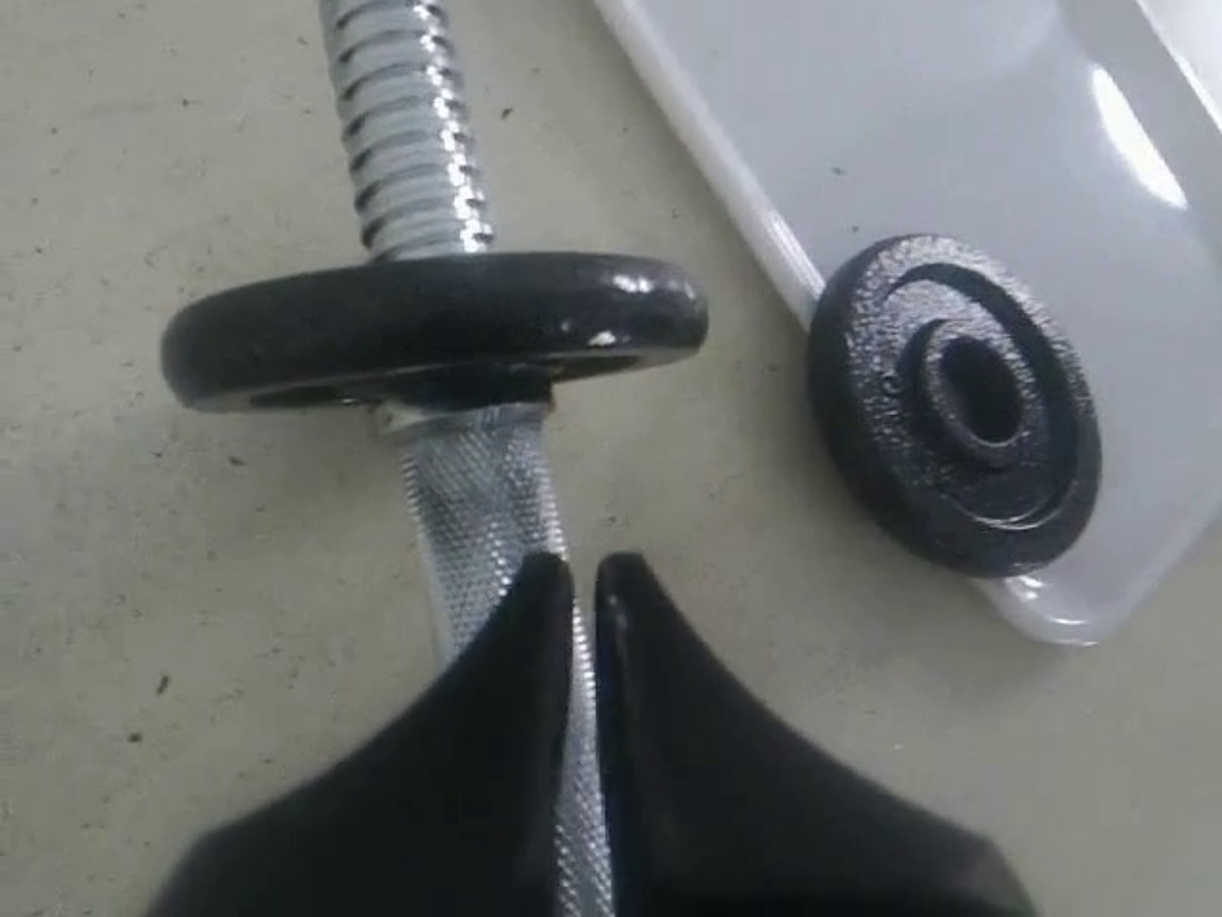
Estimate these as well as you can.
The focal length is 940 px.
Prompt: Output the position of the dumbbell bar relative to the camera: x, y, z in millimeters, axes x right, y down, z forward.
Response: (-21, 18, 151)

